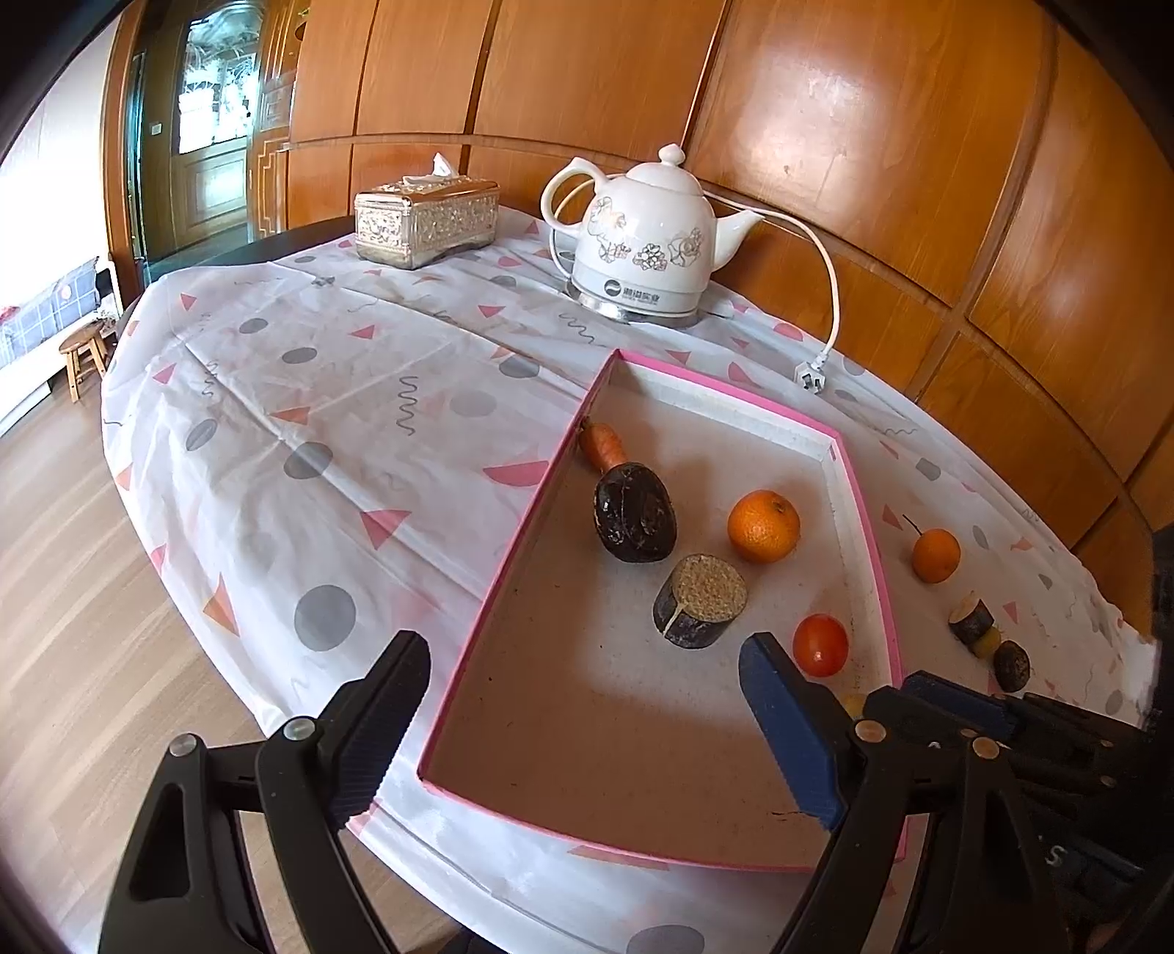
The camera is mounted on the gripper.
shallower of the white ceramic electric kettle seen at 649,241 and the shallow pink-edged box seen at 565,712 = shallow pink-edged box
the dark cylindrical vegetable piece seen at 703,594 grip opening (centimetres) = 3.2
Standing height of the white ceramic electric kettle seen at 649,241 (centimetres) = 15.5
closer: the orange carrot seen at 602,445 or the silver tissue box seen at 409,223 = orange carrot
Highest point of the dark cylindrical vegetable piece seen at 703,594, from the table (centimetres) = 3.0
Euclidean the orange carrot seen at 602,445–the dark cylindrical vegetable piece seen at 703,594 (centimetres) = 10.4
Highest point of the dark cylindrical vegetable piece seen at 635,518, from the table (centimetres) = 3.7
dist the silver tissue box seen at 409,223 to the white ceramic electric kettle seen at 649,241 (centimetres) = 27.5
